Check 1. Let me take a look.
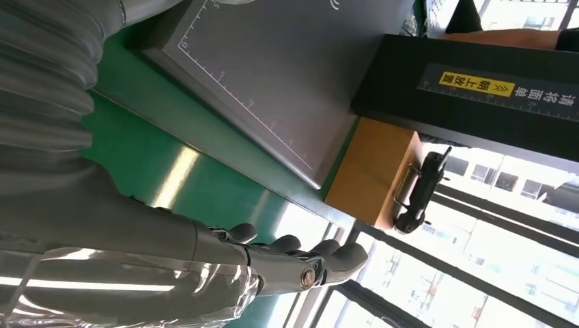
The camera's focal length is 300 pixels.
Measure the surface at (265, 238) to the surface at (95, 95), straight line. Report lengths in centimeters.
About 33.5 centimetres.
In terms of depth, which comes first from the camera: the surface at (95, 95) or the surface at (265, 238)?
It looks like the surface at (95, 95) is nearer.
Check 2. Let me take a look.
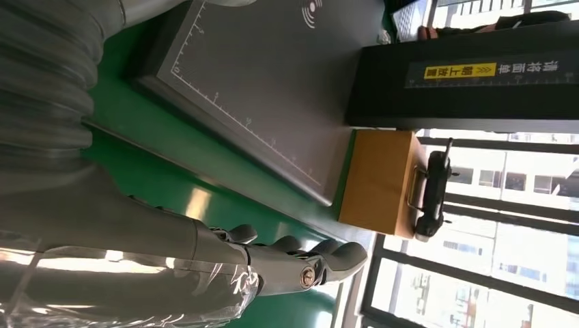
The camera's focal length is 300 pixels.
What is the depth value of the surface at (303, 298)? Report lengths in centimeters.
About 54.0 centimetres.
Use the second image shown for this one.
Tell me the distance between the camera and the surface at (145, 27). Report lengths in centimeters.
Approximately 23.8 centimetres.
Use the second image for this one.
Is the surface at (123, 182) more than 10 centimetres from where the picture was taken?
Yes.
